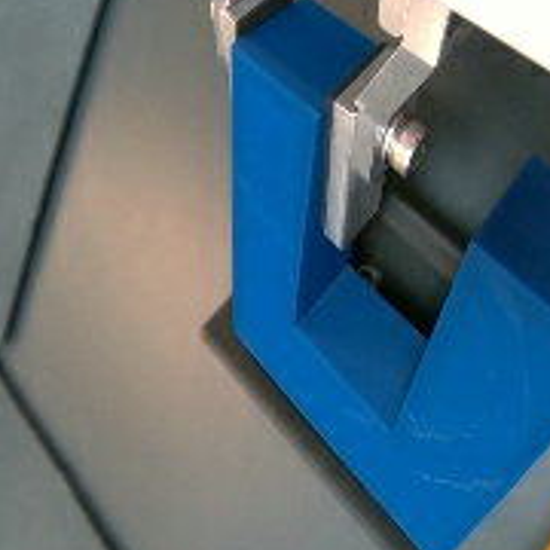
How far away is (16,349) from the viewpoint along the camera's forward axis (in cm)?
33.6

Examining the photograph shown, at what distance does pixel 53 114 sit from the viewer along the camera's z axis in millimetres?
283

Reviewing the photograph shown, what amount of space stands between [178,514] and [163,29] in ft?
0.67

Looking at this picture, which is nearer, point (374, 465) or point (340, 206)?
point (340, 206)

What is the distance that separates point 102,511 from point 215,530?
8.9 centimetres

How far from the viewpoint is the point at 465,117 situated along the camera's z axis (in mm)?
190

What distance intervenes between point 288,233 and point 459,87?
3.89 inches

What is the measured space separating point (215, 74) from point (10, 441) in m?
0.23

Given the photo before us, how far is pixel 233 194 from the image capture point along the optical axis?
0.15m

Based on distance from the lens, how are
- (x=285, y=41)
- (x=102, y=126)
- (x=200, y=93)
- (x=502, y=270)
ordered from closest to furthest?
(x=502, y=270), (x=285, y=41), (x=200, y=93), (x=102, y=126)

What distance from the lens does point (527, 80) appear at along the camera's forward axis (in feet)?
0.59

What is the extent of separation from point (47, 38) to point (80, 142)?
0.05 m

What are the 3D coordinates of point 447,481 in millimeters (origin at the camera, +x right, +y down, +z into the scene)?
(49, 44, 135)

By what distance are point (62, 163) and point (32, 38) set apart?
5.8cm

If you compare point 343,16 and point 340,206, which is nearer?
point 340,206

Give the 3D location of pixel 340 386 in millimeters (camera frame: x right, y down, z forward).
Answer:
(22, 27, 156)

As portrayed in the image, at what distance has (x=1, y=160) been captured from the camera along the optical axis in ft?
0.94

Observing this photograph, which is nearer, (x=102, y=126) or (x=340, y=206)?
(x=340, y=206)

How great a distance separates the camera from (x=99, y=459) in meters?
0.30

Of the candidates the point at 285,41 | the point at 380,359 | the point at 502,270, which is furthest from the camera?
the point at 380,359

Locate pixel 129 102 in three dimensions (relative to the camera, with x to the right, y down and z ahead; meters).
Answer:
(-0.083, -0.074, 0.271)

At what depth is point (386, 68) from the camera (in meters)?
0.11

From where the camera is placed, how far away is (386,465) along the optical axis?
0.16 metres
